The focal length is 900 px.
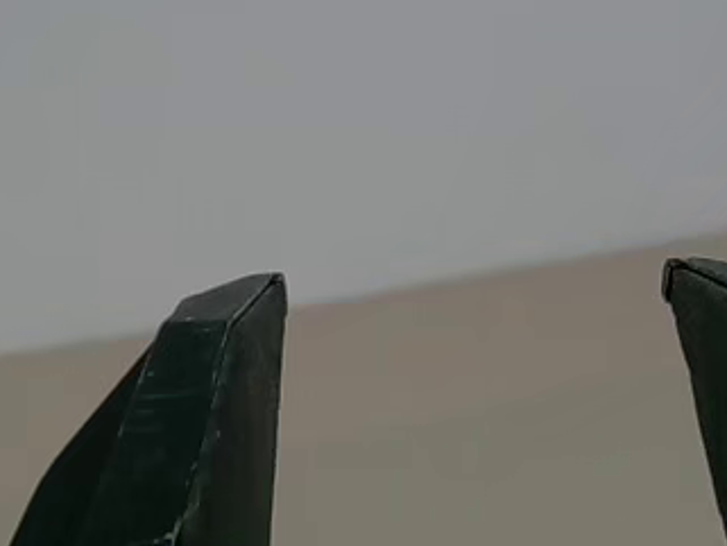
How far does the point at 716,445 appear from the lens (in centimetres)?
9.2

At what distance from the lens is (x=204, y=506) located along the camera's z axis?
0.214 ft

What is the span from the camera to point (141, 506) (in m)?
0.063

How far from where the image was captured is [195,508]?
63 mm
